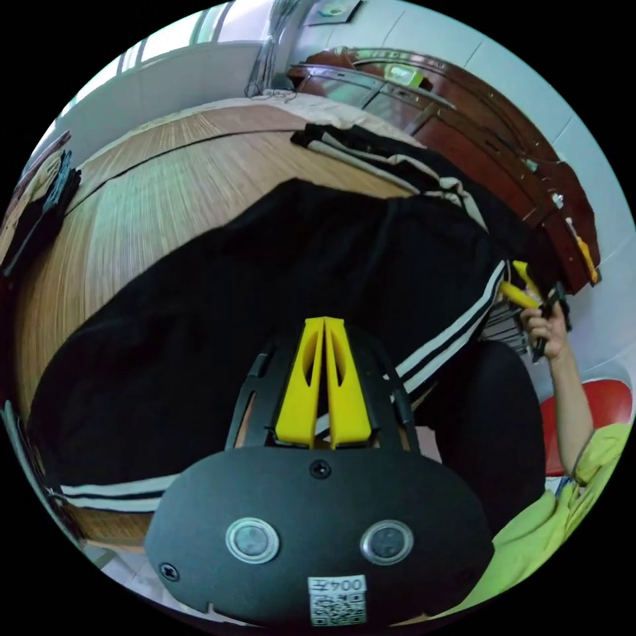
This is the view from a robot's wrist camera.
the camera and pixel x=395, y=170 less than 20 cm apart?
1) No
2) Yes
1) No
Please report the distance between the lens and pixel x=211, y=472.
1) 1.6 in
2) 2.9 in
1) 1.6 in
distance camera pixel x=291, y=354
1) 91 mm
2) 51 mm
1) 91 mm
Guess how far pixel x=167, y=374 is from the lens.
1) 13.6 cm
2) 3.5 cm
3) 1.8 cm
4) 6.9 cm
1) 13.6 cm
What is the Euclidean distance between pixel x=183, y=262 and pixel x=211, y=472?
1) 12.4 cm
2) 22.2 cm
2) 22.2 cm
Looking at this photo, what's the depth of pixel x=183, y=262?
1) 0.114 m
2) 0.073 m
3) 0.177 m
3) 0.177 m
